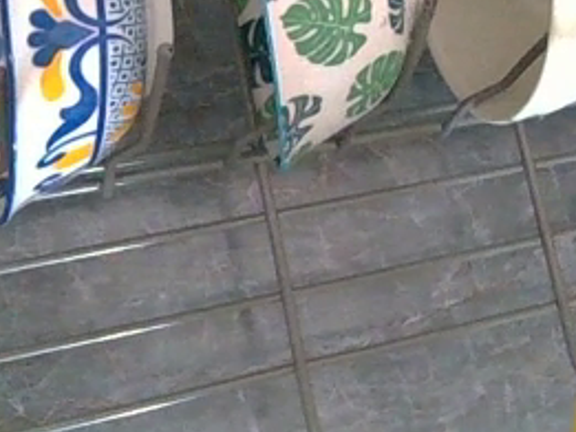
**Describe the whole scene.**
Three pieces of dishware sit along the top of a metal wire rack: one with a blue and yellow pattern, one with green leaves, and one plain cream or white. Beneath the wires is a grey, stone-like surface with lighter veins. The lower part of the rack in view is mostly empty.

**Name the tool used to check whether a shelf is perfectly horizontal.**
A spirit level

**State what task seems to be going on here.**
It looks like dishes are being placed on or taken from a wire rack, though no action is clearly visible.

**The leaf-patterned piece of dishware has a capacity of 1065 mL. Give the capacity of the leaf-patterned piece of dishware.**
1065 mL

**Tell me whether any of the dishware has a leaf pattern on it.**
Yes, the piece in the top middle is decorated with green leaves.

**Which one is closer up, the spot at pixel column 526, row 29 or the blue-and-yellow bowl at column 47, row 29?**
The blue-and-yellow bowl at column 47, row 29.

